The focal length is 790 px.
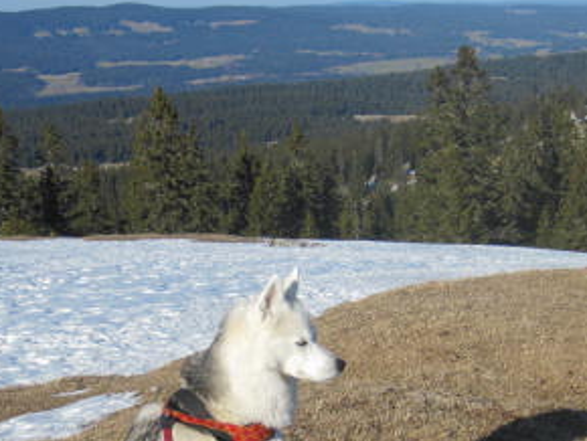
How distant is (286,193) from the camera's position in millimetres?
77735

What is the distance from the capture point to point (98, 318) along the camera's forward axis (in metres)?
25.4

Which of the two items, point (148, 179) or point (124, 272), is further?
point (148, 179)

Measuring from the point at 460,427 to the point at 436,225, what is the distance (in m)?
68.5

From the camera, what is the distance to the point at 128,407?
14256mm

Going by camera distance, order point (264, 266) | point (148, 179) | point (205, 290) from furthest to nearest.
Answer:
point (148, 179) > point (264, 266) > point (205, 290)

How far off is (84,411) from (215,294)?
14612 mm

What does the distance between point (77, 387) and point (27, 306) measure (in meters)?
9.50

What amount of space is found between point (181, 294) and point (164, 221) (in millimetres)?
39509

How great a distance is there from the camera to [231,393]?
17.4 ft

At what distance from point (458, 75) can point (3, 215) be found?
42.4 meters

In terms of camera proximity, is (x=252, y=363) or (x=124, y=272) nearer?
(x=252, y=363)

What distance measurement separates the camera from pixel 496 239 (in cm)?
7892

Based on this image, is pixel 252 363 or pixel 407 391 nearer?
pixel 252 363

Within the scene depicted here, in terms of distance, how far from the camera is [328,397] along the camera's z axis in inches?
455

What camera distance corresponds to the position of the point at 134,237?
44959 mm

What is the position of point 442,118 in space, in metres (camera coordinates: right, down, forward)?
(13.83, -9.37, 74.81)

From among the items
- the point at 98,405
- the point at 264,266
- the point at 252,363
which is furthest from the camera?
the point at 264,266

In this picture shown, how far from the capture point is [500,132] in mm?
77792

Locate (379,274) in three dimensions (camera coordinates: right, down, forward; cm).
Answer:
(353, 225, 3239)

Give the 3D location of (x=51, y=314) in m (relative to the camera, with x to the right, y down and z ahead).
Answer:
(-8.07, 3.15, 25.86)

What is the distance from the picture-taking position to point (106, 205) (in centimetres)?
7863

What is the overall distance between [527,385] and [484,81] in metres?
65.3
